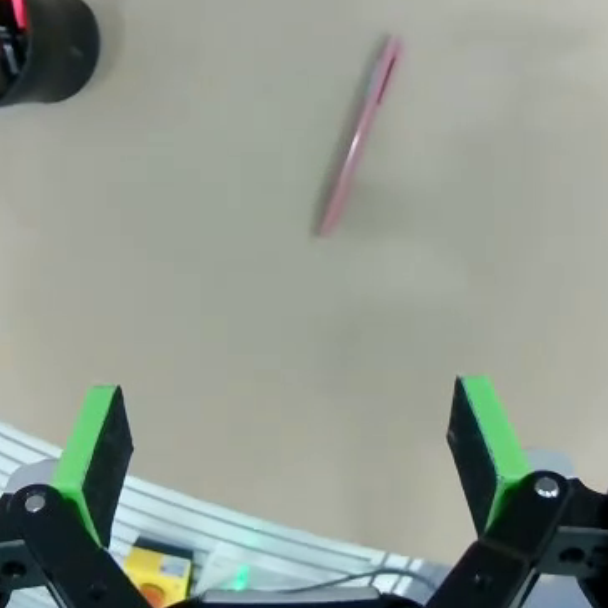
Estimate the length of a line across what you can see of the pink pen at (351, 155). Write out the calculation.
True size: about 13.8 cm
Edge pixels: (323, 234), (396, 36)
Size in the image = sqrt((396 - 323)^2 + (234 - 36)^2) = 211 px
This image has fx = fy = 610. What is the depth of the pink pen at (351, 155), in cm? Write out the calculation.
Depth = focal length * true size / size in the image = 610 * 13.8 / 211 = 39.9 cm
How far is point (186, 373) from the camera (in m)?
0.45
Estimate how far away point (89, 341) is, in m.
0.45
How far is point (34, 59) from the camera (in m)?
0.31
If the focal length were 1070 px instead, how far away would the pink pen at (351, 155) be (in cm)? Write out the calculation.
Depth = focal length * true size / size in the image = 1070 * 13.8 / 211 = 70.0 cm
